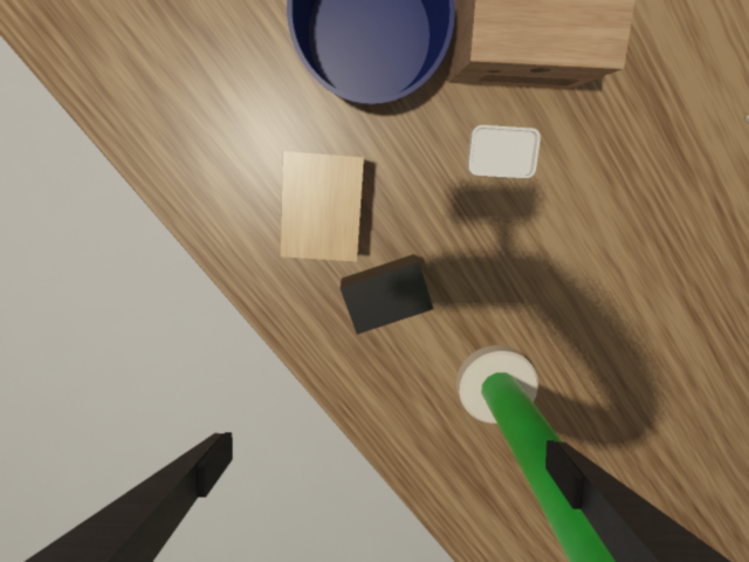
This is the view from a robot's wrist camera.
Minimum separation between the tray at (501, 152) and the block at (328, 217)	10.7 centimeters
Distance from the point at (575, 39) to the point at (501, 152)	12.4 centimeters
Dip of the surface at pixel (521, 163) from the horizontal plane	0 degrees
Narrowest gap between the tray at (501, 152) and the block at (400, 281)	10.2 centimeters
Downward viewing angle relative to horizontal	76 degrees
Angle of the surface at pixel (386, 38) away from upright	90 degrees
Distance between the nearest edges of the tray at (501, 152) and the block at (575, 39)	3.9 centimeters
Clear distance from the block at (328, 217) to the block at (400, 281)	2.4 centimeters
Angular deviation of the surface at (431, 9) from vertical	8 degrees
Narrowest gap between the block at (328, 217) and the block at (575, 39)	11.1 centimeters
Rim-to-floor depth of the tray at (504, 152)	0.8 centimeters
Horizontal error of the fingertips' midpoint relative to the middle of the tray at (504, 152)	16.8 centimeters
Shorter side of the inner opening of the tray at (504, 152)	4.4 centimeters
